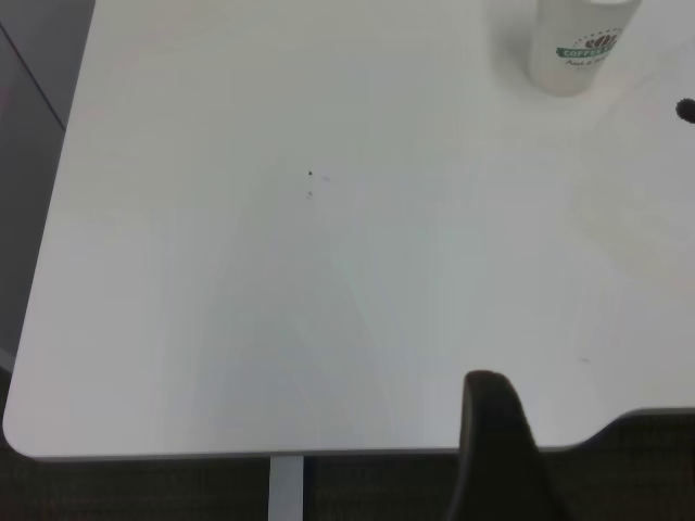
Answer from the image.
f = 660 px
what is distance of pixel [416, 505] to the camera 46.8 in.
Give the depth of pixel [224, 224] relative to the camera. 21.5 in.
How far does the camera sit from pixel [162, 305]? 20.3 in.
Identify whichever of pixel [402, 384] and pixel [531, 154] lies farther from the camera. Pixel [531, 154].
camera to pixel [417, 289] distance pls 20.3 in.
Please tell me the depth of pixel [278, 161] as seen from the camera. 22.5 in.
How far is pixel [278, 161] away from pixel [162, 305]? 6.2 in.
